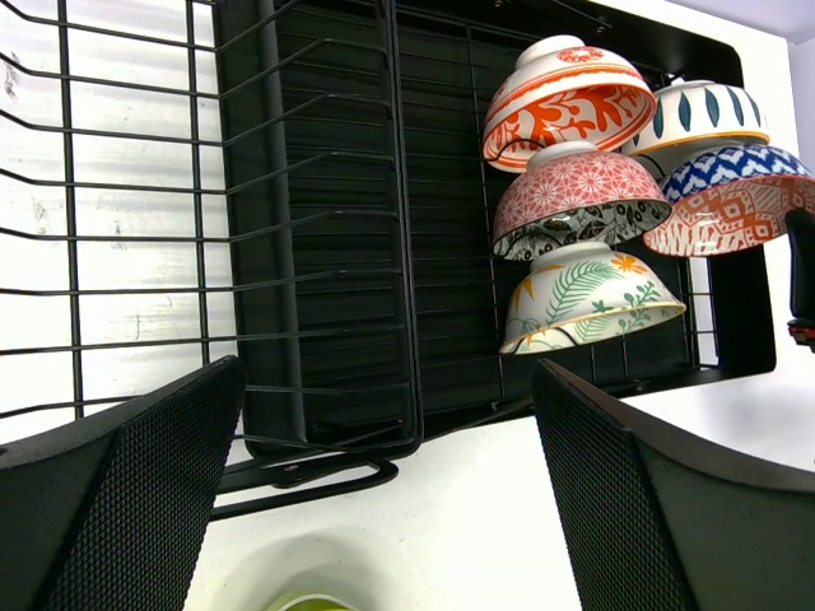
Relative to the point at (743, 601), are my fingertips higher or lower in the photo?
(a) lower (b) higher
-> b
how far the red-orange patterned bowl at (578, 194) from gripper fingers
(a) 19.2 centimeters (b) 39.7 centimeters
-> a
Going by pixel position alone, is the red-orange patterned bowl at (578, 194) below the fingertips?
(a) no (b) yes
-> a
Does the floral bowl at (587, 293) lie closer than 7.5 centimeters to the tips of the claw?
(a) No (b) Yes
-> a
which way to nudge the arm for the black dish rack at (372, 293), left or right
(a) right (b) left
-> b
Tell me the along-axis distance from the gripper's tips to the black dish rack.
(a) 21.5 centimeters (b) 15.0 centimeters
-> b
